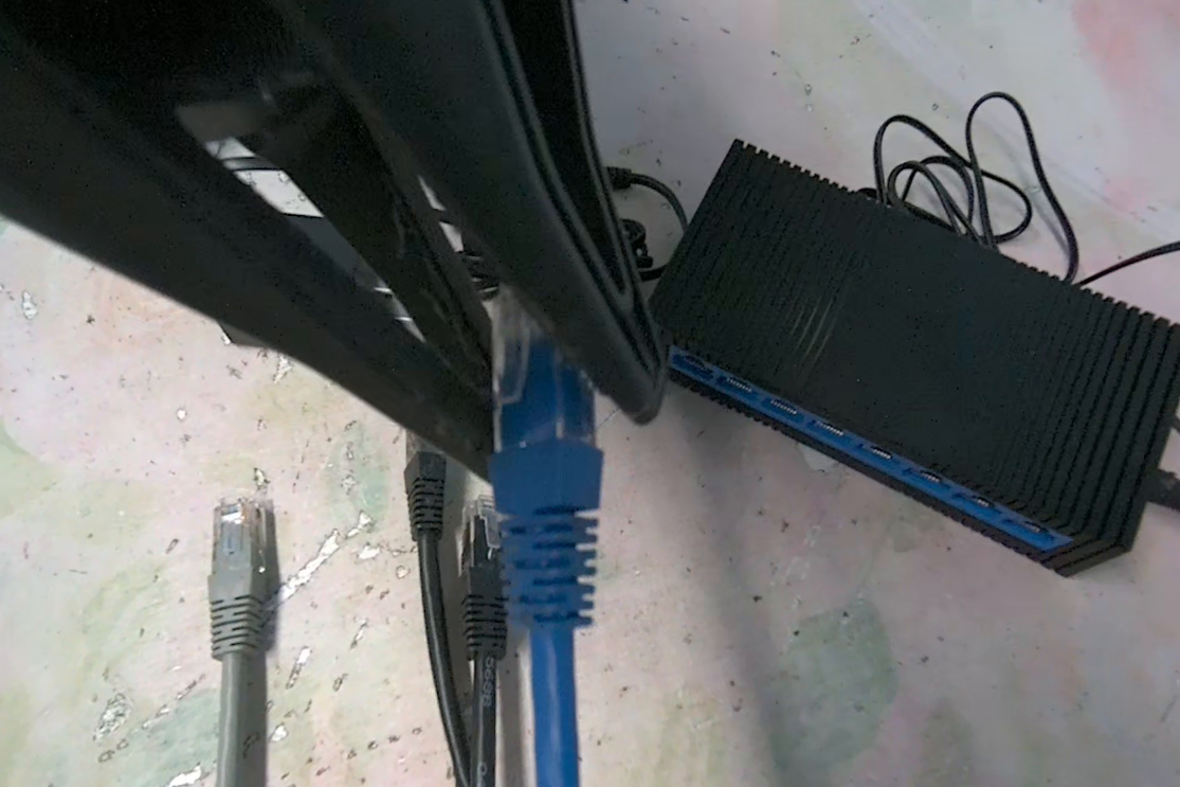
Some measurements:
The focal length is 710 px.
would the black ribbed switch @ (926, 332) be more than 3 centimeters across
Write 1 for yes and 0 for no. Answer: 1
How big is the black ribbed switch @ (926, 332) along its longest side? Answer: 13.9 centimeters
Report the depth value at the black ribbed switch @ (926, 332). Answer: 20.4 centimeters
